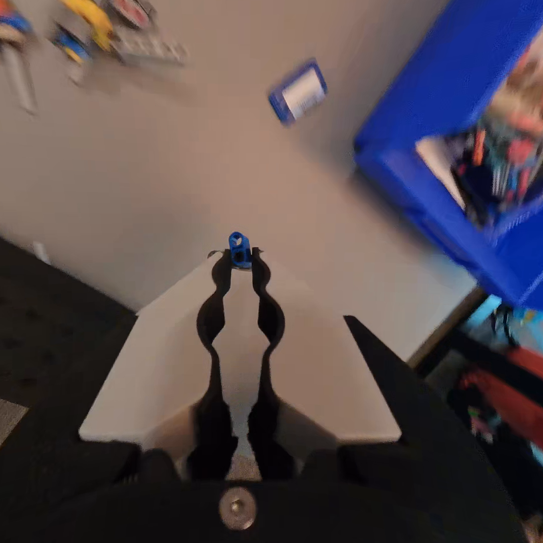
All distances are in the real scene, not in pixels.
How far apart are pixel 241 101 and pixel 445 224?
15.9 centimetres

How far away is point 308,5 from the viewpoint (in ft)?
0.673

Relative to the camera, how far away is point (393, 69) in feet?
0.786

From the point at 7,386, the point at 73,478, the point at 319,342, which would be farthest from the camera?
the point at 7,386

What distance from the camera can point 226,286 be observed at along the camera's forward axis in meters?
0.125

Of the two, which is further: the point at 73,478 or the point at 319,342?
the point at 319,342

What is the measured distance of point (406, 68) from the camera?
235 mm

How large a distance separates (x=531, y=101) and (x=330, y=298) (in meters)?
0.184

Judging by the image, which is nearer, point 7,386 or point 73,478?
point 73,478

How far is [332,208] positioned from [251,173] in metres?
0.072

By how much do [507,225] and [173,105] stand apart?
29.4 cm

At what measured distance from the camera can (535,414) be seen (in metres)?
1.562

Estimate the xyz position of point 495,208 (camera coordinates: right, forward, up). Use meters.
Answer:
(0.183, 0.289, 0.051)

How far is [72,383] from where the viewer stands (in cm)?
6.9

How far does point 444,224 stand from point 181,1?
210 mm

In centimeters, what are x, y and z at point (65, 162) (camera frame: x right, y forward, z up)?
(-12.2, 18.2, 6.4)

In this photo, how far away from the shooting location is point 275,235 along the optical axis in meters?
0.249

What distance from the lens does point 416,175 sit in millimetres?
212

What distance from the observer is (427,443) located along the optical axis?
64 mm

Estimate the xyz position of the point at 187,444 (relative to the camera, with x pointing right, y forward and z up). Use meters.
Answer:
(-0.019, 0.068, -0.038)

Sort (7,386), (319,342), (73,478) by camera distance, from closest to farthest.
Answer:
1. (73,478)
2. (319,342)
3. (7,386)

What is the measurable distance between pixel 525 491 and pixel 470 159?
1.621 m
